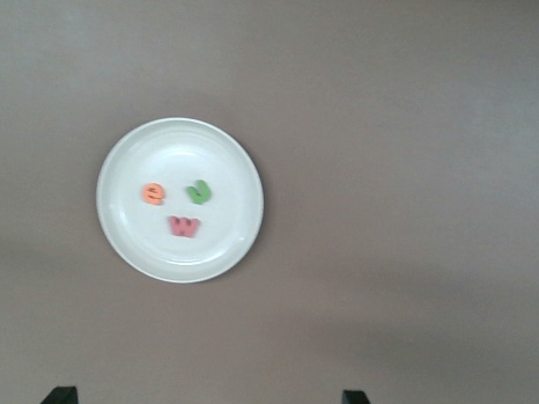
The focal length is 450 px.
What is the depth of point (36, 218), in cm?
57.5
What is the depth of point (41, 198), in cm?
56.9
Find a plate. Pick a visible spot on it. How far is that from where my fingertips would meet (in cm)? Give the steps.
Where the fingertips would meet: at (214, 399), depth ~ 16.4 cm
Plate: at (179, 195), depth ~ 55.2 cm
Forward = object depth - fingertip depth = 55.2 - 16.4 = 38.8 cm
Right of the fingertips ~ -6.8 cm
Down from the fingertips ~ -11.1 cm
Straight-line distance = sqrt(forward**2 + right**2 + down**2) = sqrt(38.8**2 + (-6.8)**2 + (-11.1)**2) = 40.9 cm
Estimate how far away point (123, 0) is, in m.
0.513
